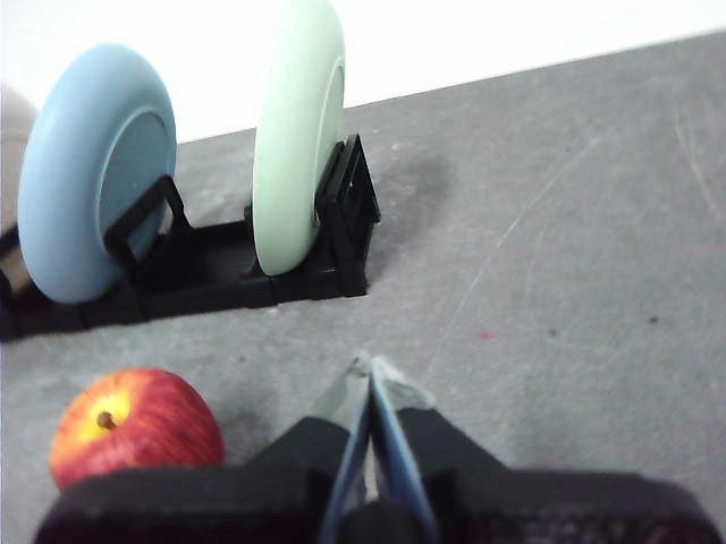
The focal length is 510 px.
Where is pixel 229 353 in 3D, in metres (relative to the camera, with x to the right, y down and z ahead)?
(-0.098, 0.057, 0.352)

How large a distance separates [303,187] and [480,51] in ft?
1.68

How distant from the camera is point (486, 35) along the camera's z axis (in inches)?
27.38

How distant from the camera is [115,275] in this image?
401mm

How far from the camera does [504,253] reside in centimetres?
36.8

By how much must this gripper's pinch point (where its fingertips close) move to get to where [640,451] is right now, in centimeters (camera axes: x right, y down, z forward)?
(11.7, 5.3, 9.1)

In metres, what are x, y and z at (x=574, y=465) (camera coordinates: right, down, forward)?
(0.089, 0.086, 0.227)

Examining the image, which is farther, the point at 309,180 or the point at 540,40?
the point at 540,40

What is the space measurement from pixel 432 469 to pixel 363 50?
728 mm

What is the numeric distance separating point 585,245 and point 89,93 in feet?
1.12

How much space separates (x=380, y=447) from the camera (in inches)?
4.23

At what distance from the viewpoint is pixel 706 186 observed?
372 mm

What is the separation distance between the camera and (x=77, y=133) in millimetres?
321

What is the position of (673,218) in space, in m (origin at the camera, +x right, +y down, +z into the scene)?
(0.206, -0.036, 0.352)

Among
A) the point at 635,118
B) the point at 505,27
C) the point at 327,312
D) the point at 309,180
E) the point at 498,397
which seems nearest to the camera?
the point at 498,397

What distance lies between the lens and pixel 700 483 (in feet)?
0.68

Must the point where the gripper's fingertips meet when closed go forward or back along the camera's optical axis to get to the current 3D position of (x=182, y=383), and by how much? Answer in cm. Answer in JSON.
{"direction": "forward", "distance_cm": 11.3}

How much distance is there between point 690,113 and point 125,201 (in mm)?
498

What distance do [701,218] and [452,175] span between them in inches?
8.47

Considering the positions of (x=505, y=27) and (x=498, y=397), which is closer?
(x=498, y=397)

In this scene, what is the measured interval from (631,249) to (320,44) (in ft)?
0.77

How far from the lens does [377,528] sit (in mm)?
67

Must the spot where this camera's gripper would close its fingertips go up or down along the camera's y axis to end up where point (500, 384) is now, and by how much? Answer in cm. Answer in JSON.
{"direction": "down", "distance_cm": 3.5}

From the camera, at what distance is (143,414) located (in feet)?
0.74

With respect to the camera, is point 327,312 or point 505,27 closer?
point 327,312

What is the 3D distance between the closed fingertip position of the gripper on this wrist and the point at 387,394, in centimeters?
2.8

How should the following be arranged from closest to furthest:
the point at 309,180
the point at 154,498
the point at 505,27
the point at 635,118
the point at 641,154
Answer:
the point at 154,498
the point at 309,180
the point at 641,154
the point at 635,118
the point at 505,27
